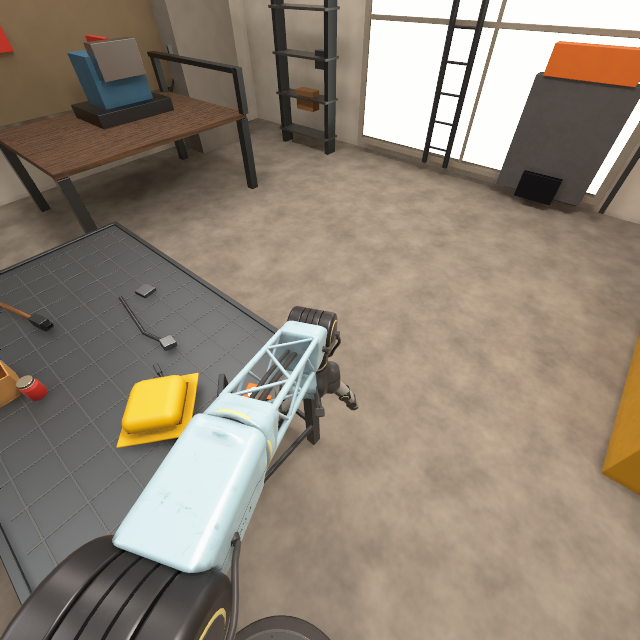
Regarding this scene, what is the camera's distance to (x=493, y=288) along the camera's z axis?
9.999 feet

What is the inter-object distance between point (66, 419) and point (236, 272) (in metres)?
2.101

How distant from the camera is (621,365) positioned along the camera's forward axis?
245.4 cm

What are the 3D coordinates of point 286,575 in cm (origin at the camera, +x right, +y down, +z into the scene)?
(-16.2, 123.8, 164.3)

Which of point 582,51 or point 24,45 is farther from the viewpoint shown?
point 24,45

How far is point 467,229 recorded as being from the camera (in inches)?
146.41

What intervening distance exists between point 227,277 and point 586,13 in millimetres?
3996

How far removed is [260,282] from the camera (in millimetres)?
3155

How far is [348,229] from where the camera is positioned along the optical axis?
375.6cm

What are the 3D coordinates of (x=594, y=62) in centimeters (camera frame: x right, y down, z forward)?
(244.6, -229.4, 302.2)

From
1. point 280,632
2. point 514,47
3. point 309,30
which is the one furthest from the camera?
point 309,30

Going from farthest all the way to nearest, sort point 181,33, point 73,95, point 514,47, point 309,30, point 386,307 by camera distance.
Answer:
point 309,30
point 181,33
point 73,95
point 514,47
point 386,307

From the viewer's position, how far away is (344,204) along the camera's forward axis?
13.594 ft

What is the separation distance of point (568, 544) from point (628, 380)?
1.276 m

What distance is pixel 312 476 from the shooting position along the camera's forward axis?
1957 mm

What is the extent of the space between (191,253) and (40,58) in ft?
9.202

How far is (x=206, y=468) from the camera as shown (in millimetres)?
289

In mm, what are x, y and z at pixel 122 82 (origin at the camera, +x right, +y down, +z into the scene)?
(-2085, -2507, 3579)

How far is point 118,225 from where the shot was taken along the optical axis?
7.662 ft

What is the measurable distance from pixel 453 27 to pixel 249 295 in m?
3.569

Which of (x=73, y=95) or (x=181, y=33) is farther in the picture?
(x=181, y=33)

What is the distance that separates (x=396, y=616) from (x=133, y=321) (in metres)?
1.867
